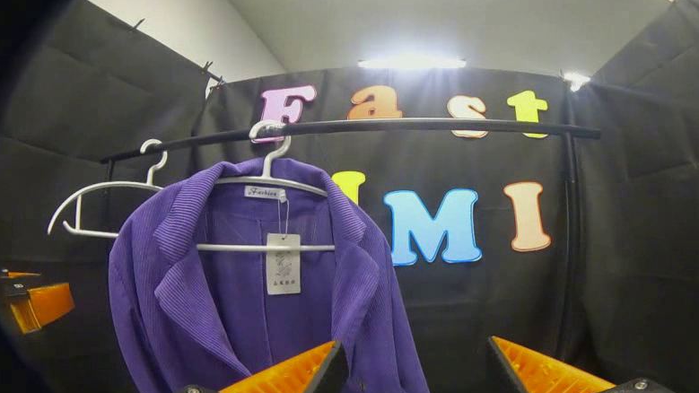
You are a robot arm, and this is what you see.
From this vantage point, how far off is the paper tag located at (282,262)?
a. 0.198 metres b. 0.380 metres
b. 0.380 metres

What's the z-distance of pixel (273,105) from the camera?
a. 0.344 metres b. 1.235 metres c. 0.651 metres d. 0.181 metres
b. 1.235 metres

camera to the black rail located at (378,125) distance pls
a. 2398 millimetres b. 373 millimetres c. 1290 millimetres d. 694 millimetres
b. 373 millimetres

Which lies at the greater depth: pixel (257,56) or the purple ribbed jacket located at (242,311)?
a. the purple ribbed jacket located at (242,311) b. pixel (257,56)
b. pixel (257,56)

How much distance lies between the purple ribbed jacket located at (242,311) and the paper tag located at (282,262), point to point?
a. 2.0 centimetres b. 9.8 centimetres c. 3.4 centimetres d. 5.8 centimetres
b. 9.8 centimetres

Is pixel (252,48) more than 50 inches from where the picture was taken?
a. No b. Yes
b. Yes

